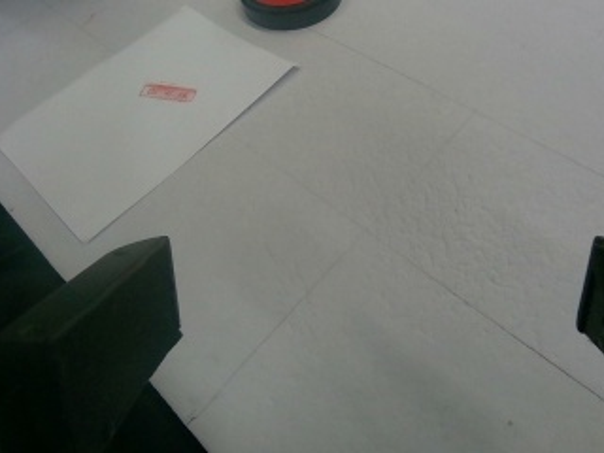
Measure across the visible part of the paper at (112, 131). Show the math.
True size ~ 14.7 cm
Edge pixels: (39, 191), (232, 36)
Apparent size = sqrt((232 - 39)**2 + (191 - 36)**2) = 248 px
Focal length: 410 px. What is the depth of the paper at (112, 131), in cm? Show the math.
Depth = focal length * true size / apparent size = 410 * 14.7 / 248 = 24.3 cm
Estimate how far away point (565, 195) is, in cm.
19.0
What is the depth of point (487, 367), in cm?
15.7
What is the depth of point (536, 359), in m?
0.157
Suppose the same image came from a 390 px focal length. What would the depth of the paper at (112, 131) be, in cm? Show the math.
Depth = focal length * true size / apparent size = 390 * 14.7 / 248 = 23.1 cm
